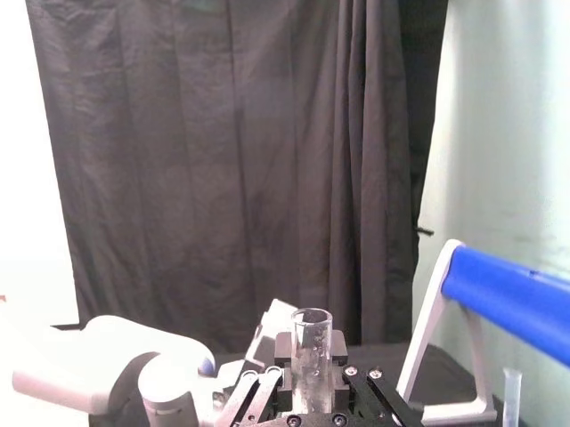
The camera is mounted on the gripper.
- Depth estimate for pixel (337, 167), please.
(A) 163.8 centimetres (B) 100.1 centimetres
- (B) 100.1 centimetres
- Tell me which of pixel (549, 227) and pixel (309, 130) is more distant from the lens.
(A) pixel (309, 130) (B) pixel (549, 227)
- (A) pixel (309, 130)
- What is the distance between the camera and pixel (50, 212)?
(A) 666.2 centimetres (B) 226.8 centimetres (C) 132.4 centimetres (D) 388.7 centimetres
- (C) 132.4 centimetres
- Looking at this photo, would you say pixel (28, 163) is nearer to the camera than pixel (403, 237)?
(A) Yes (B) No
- (B) No
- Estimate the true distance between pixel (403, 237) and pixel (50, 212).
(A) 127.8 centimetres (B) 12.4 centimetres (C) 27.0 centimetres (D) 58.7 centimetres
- (A) 127.8 centimetres
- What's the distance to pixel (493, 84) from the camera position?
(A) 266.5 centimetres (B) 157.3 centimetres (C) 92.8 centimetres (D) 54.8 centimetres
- (C) 92.8 centimetres
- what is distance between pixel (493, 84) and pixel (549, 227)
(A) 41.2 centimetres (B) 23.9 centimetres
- (A) 41.2 centimetres
